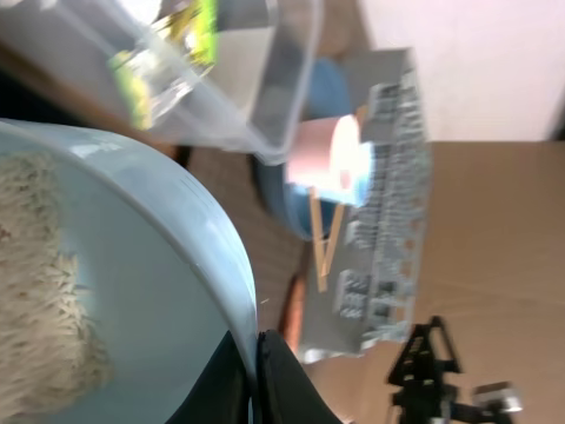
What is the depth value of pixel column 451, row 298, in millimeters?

About 1030 millimeters.

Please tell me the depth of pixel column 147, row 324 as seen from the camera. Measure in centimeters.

Around 13.1 centimeters.

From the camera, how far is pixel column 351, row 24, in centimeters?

64.2 centimeters or so.

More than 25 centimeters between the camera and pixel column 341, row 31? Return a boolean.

True

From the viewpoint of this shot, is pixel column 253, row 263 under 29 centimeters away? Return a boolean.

False

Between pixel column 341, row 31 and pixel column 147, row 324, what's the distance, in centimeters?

~58.7 centimeters

